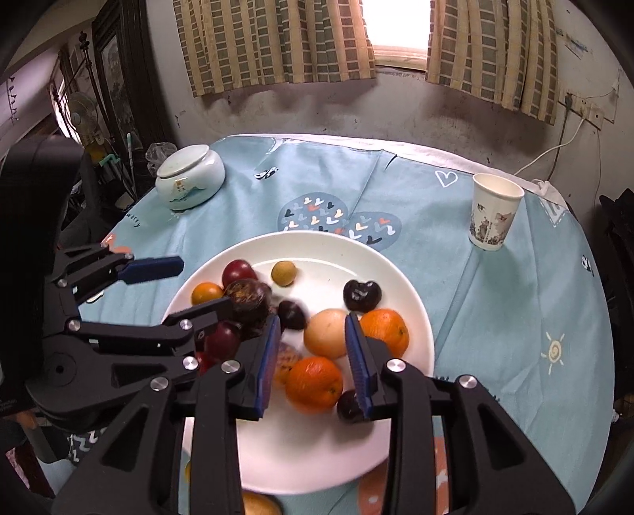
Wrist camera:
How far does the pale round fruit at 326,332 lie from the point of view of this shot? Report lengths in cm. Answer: 18.8
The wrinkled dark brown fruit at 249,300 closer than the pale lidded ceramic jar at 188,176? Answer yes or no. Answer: Yes.
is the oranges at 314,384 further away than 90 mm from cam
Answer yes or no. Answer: Yes.
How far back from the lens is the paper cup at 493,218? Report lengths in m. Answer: 0.225
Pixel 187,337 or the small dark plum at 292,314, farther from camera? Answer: small dark plum at 292,314
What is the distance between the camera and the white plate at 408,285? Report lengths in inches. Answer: 8.2
